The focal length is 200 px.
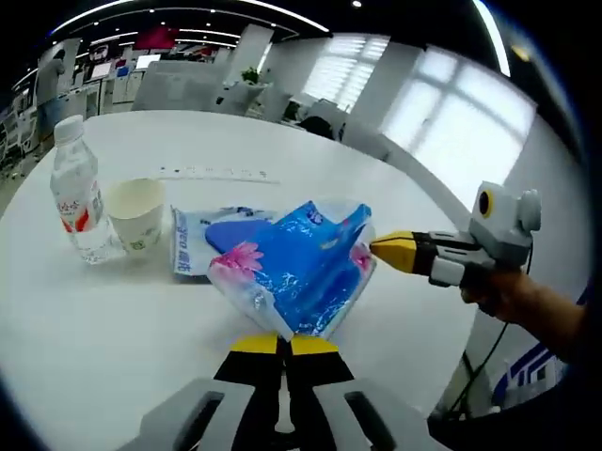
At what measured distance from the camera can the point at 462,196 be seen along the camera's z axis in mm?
1452

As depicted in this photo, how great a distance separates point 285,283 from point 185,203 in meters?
0.262

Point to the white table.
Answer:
(85, 338)

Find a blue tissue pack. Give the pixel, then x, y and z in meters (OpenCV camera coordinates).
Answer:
(299, 265), at (0.004, 0.019, 0.132)

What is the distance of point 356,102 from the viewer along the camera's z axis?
252.7cm

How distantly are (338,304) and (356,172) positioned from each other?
59.3cm

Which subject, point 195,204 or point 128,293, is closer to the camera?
point 128,293

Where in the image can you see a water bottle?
[77,193]

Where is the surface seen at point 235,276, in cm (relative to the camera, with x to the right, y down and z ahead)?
(-3.5, 2.4, 11.4)

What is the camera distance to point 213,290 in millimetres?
221

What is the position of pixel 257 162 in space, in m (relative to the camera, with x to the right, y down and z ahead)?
(-0.089, -0.183, 0.456)

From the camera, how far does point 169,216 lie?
0.877 ft

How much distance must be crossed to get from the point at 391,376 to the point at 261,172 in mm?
459

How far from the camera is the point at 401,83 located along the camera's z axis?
1.789 meters

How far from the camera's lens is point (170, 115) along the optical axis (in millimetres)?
552

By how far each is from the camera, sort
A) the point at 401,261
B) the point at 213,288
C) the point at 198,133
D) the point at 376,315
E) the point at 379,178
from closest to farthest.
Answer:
the point at 401,261 < the point at 213,288 < the point at 376,315 < the point at 198,133 < the point at 379,178

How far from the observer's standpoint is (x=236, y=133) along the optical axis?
0.544 meters

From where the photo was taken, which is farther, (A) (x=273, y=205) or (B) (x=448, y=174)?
(B) (x=448, y=174)

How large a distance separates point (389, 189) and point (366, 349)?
58.6 cm

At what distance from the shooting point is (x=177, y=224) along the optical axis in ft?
0.820

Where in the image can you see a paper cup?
(137,214)
